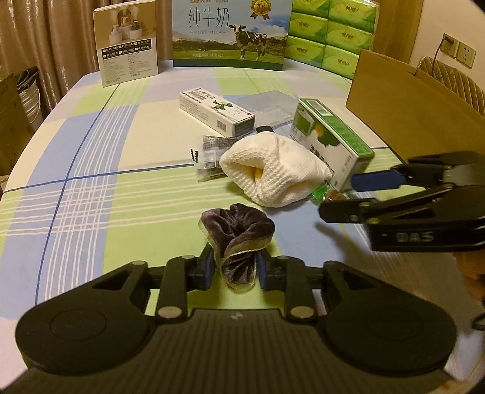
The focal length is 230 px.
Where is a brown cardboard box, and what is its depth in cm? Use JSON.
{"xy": [418, 116], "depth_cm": 23.4}
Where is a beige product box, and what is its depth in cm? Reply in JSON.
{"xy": [125, 28], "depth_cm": 32.7}
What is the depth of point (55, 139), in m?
0.268
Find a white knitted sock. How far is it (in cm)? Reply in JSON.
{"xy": [276, 171], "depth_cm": 18.1}
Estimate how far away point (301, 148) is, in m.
0.213
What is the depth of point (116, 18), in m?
0.301
